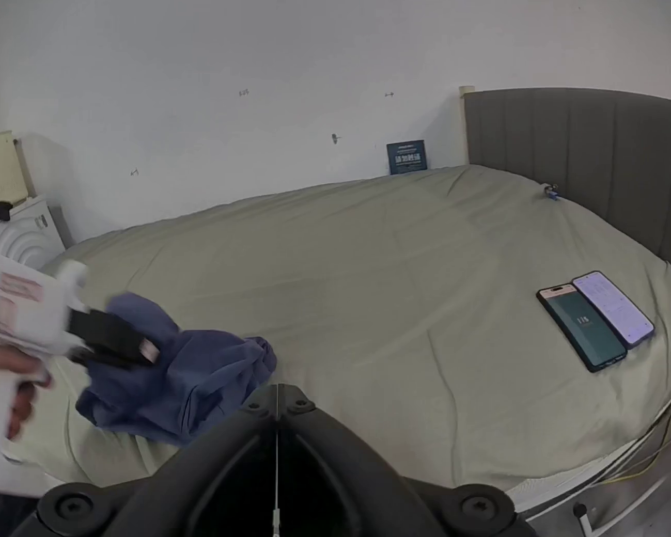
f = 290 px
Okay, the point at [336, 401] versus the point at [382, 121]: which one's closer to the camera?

The point at [336, 401]

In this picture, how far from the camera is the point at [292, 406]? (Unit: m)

About 0.091 m

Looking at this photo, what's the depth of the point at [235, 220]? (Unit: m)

About 0.913 m

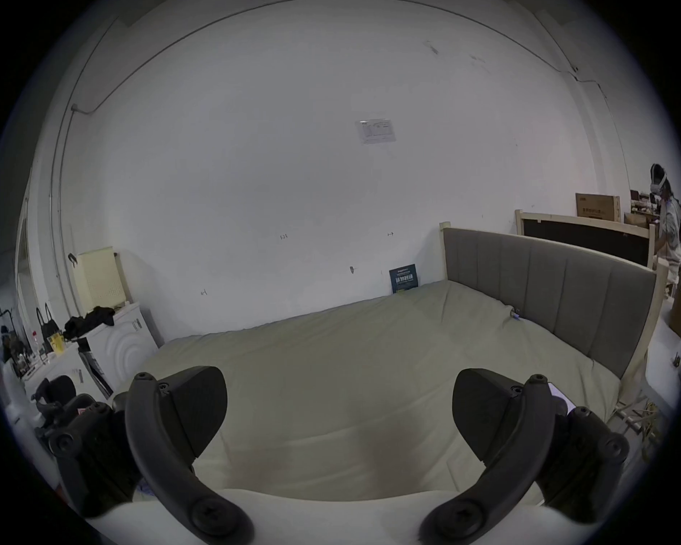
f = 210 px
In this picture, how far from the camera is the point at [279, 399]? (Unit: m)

About 0.549 m

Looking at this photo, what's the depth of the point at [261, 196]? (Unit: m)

About 1.063 m

